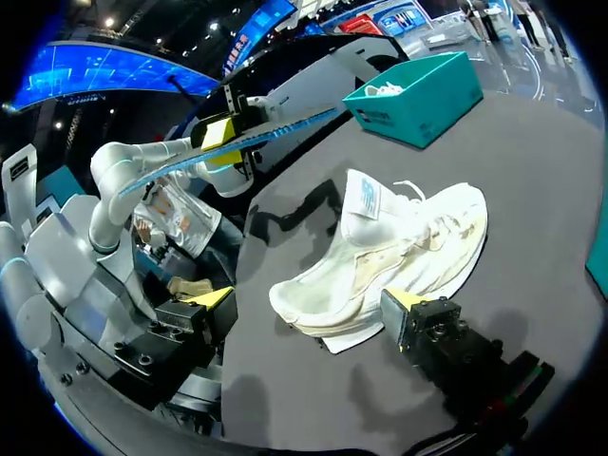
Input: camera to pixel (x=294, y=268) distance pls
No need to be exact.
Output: 41 cm
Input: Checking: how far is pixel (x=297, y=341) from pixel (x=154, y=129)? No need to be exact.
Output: 567 cm
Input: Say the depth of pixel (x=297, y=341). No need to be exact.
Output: 28 cm
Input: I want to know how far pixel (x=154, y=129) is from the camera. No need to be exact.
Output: 361 cm
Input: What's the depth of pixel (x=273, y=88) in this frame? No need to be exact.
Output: 214 cm
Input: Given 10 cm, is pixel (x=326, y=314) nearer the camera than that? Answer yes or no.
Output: no
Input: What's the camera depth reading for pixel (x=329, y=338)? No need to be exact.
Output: 22 cm
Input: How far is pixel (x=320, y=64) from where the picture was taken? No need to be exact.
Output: 199 cm
